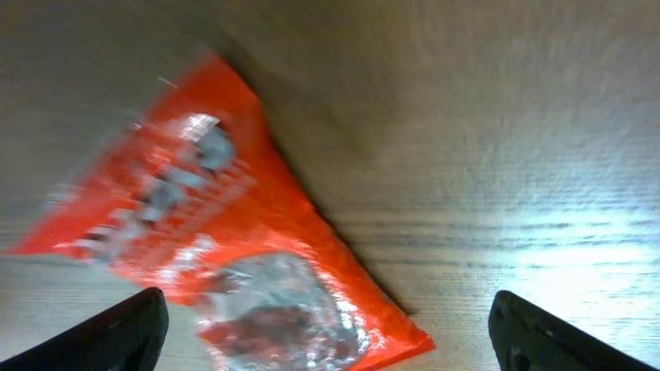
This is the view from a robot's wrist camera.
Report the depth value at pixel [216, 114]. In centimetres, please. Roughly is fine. 14 cm
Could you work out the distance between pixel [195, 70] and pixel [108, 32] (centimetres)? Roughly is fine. 4 cm
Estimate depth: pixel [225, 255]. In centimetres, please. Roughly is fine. 17 cm
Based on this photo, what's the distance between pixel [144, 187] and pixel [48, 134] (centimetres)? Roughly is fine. 7 cm
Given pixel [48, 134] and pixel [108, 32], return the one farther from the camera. pixel [48, 134]
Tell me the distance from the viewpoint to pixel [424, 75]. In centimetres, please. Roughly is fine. 13 cm
